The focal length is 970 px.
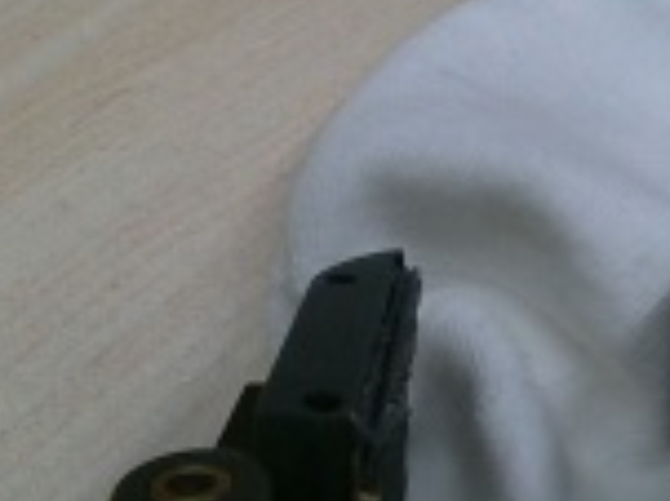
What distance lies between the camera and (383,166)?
4.16 inches

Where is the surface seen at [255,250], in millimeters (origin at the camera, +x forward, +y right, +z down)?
(121, -9, 0)

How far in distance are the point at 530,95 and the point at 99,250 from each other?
5.7cm

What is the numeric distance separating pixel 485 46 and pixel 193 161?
0.136ft

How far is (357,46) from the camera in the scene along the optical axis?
14.2 cm

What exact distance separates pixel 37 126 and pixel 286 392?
74 mm

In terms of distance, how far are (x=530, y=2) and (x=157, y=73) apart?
0.052 m

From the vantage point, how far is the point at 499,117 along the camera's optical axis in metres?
0.112

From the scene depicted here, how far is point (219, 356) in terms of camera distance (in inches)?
4.66

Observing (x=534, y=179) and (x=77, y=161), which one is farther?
(x=77, y=161)

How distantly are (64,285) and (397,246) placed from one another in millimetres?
43

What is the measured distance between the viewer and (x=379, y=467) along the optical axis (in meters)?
0.073

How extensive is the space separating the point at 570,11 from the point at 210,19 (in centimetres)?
5.1

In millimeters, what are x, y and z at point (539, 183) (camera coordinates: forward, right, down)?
(103, 22, -7)

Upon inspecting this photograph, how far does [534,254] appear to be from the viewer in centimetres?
10.1

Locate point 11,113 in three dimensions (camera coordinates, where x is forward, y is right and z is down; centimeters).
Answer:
(13.4, -4.2, -1.8)

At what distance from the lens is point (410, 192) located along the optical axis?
0.105 metres

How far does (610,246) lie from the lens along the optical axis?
9.9 centimetres

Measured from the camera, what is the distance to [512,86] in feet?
0.388
